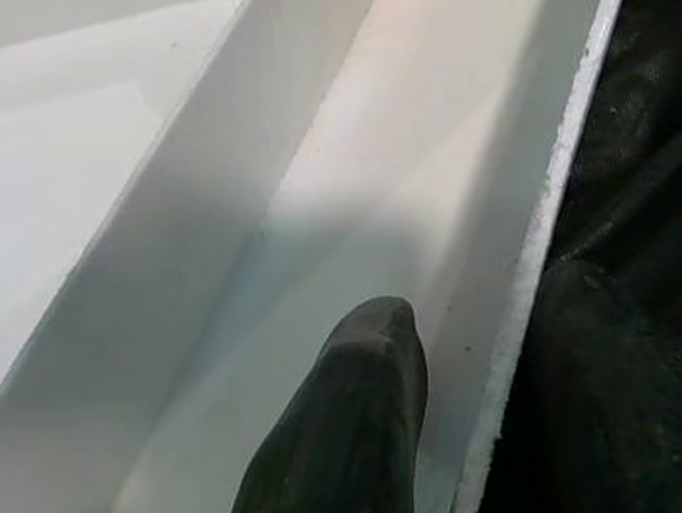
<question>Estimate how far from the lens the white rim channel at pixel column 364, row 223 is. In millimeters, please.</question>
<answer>141 millimeters</answer>
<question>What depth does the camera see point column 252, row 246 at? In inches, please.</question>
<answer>5.8 inches</answer>
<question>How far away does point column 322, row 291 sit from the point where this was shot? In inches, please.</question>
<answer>5.3 inches</answer>
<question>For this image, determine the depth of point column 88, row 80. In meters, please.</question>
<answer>0.203 meters</answer>
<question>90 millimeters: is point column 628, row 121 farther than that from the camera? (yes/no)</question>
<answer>yes</answer>
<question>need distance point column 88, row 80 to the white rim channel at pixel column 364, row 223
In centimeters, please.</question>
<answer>11.1 centimeters</answer>
